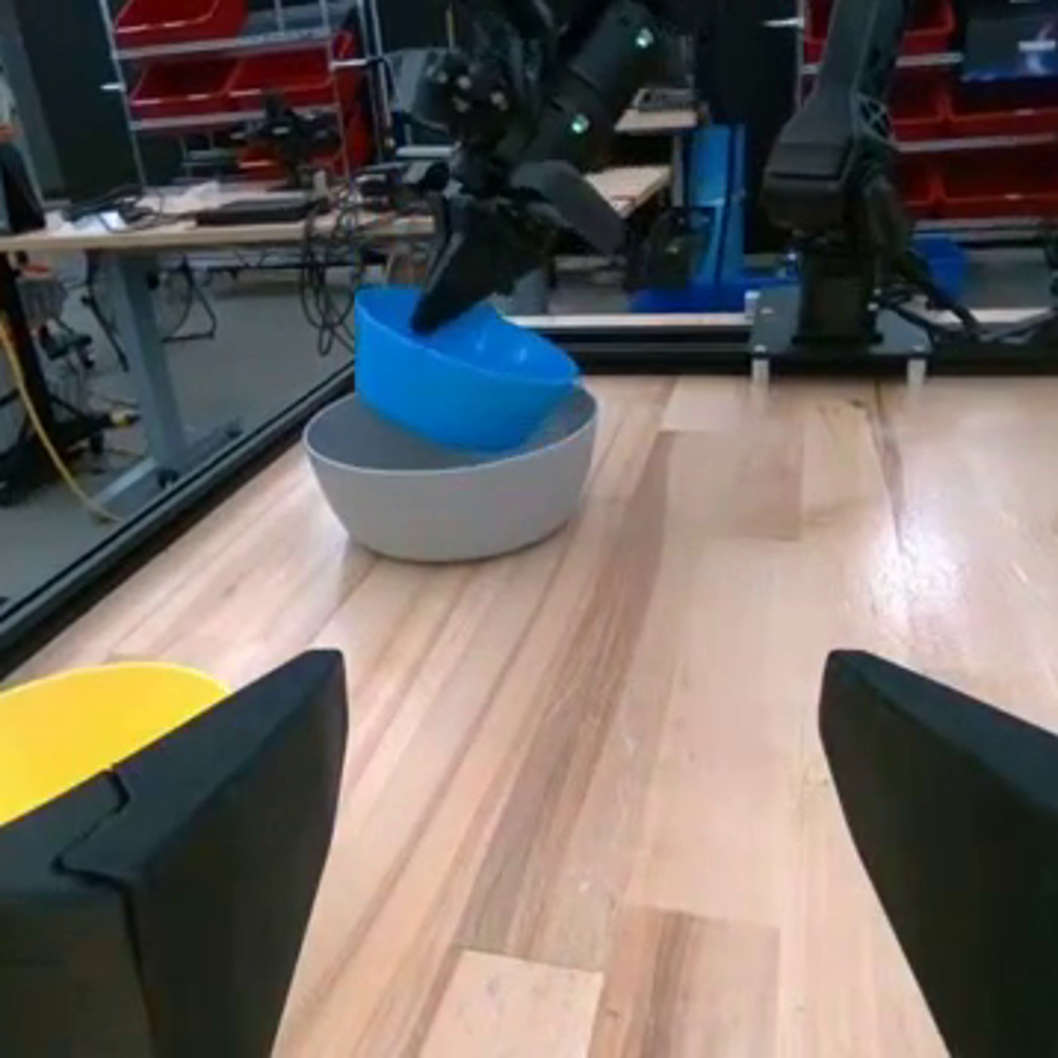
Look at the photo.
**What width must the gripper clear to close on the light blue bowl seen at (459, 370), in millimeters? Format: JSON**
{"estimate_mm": 110}

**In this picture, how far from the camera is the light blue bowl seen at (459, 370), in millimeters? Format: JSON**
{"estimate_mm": 462}

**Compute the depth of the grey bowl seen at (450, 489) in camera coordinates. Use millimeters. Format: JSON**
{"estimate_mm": 459}

